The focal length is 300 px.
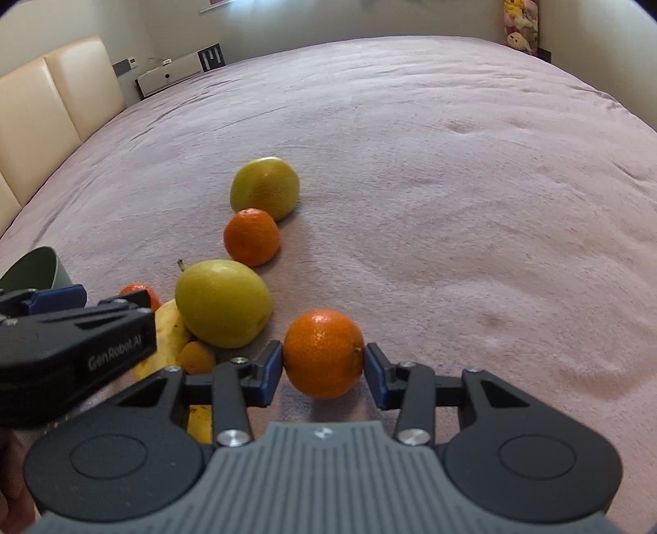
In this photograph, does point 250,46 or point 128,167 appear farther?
point 250,46

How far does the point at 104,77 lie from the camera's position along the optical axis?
3.348 ft

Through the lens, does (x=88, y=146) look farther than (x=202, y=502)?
Yes

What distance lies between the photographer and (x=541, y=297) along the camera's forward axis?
6.80 inches

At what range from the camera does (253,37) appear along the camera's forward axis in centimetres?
156.1

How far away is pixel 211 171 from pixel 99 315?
0.340 m

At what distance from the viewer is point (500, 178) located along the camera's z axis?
0.261 meters

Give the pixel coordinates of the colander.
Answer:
[37, 269]

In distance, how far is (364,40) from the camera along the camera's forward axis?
0.992 m

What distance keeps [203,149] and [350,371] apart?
0.460 m

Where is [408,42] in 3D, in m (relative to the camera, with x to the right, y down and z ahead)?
(0.316, -0.882, 0.876)

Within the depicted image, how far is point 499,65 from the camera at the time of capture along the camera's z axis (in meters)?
0.594

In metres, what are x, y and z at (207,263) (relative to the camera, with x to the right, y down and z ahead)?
(-0.077, -0.010, 0.194)

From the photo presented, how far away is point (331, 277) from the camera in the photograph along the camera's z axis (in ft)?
0.734

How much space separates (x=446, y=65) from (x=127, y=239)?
0.765 meters

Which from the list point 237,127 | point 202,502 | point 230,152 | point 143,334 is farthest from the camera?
point 237,127

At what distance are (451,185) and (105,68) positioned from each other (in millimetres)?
1765

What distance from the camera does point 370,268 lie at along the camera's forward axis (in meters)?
0.222
